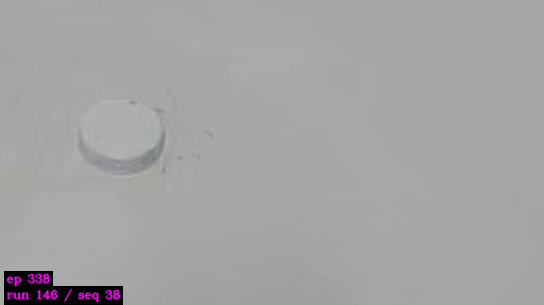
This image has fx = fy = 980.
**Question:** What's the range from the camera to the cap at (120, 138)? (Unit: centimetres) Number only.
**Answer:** 44.7

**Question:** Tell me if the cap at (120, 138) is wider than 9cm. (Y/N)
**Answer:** N.

